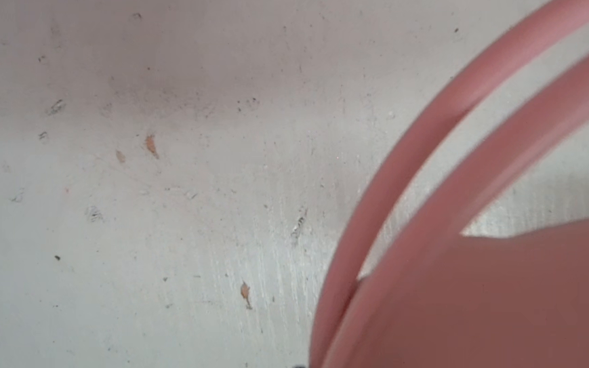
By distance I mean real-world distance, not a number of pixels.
The vector from point 249,51 to point 82,205 has a length of three inches.
Between point 202,224 and point 373,127, the distance is three inches.
Point 250,258 has a depth from the camera of seven inches.
